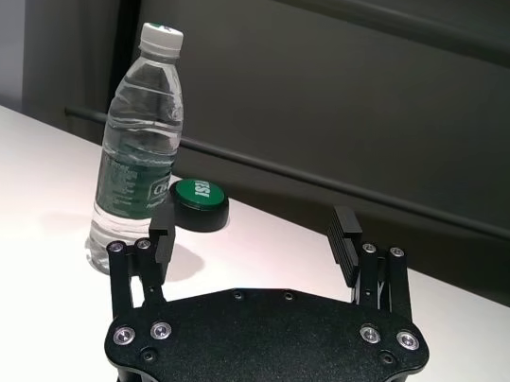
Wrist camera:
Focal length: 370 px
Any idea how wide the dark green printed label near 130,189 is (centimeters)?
5.7 cm
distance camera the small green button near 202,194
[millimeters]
458 mm
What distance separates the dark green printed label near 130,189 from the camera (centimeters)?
29.6 cm
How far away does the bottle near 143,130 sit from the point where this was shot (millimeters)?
278 mm
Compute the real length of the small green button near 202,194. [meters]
0.062 m
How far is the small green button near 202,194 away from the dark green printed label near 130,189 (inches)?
6.6 in
